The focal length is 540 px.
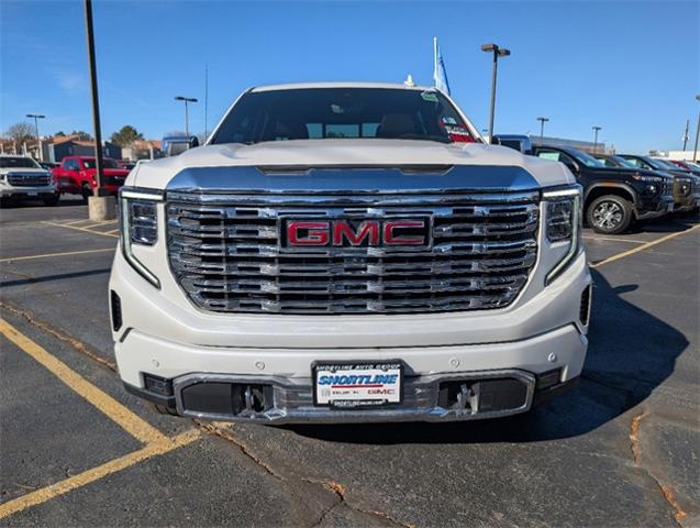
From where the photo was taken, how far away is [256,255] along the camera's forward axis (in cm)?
229

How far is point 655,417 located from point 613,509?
3.56 ft

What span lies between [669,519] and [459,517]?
2.92 ft

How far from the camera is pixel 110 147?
259 feet

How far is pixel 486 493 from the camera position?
2471 millimetres

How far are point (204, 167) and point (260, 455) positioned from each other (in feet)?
4.84

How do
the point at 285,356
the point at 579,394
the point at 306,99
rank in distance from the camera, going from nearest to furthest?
1. the point at 285,356
2. the point at 579,394
3. the point at 306,99

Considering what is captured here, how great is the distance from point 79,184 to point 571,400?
2298cm

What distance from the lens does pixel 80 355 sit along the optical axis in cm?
412

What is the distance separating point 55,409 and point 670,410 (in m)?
3.72

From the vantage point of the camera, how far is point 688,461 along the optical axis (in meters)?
2.74

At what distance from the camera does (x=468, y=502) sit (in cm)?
241

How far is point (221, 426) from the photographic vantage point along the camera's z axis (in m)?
3.07

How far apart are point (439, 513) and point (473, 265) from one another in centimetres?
108

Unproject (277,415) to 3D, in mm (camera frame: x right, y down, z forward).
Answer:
(-309, 643, 2301)

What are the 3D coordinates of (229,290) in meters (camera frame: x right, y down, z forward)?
(-0.52, 0.12, 2.33)

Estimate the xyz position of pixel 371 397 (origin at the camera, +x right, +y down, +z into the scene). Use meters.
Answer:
(0.09, 0.56, 2.27)

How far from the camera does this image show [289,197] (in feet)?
7.29

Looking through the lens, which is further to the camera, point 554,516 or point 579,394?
point 579,394

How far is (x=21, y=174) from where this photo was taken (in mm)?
19047

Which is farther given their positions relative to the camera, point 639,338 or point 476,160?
point 639,338

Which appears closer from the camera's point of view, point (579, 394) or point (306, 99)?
point (579, 394)

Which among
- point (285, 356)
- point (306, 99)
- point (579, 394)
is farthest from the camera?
point (306, 99)
